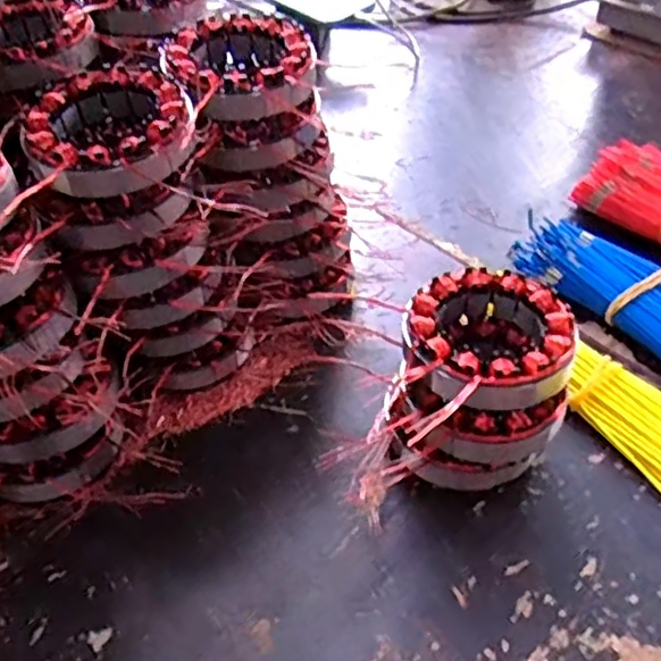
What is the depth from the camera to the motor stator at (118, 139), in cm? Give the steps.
Edge pixels: (19, 131), (195, 131)
Actual size across the view ≈ 9.3 cm
Size in the image = 195 − 19 = 176 px
Focal length ≈ 720 px
Depth = focal length × actual size / size in the image = 720 × 9.3 / 176 = 38.0 cm
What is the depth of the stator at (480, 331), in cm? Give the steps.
Edge pixels: (402, 340), (578, 340)
Actual size across the view ≈ 9.5 cm
Size in the image = 578 − 402 = 176 px
Depth = focal length × actual size / size in the image = 720 × 9.5 / 176 = 38.9 cm
